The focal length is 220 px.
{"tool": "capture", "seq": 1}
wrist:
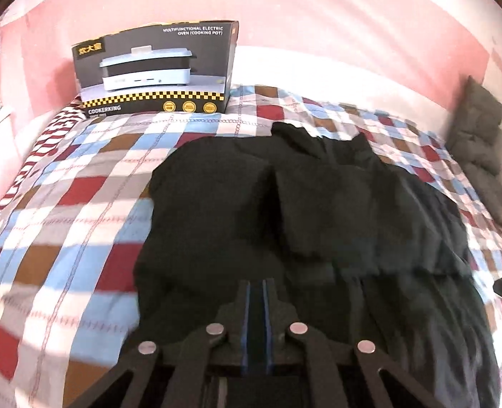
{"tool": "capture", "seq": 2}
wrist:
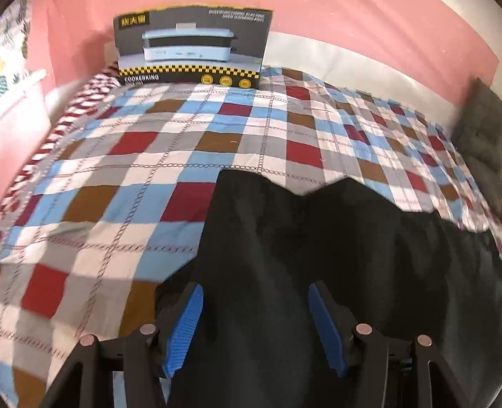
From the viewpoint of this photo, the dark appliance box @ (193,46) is 45.3 centimetres away.
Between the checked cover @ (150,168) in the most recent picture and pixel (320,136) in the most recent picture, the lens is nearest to the checked cover @ (150,168) in the most recent picture.
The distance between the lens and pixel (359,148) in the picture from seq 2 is 46.1 centimetres.
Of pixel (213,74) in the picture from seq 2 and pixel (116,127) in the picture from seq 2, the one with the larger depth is pixel (213,74) in the picture from seq 2.
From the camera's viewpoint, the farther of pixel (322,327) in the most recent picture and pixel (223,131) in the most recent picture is pixel (223,131) in the most recent picture.
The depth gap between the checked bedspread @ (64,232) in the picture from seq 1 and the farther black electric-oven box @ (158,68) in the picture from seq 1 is 18.9 centimetres.
